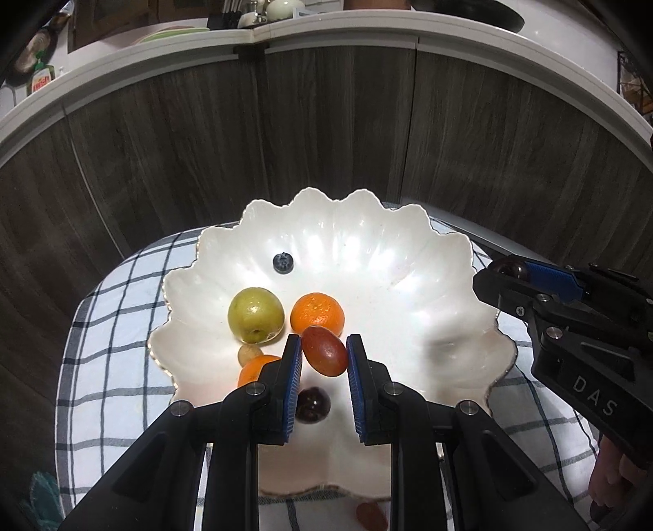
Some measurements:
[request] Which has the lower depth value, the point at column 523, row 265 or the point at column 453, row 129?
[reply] point at column 523, row 265
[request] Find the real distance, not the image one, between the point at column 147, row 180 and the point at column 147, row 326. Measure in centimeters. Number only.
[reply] 32.3
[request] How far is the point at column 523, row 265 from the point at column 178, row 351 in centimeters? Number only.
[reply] 23.8
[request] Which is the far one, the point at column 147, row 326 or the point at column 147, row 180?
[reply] point at column 147, row 180
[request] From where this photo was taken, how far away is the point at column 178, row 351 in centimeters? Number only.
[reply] 16.2
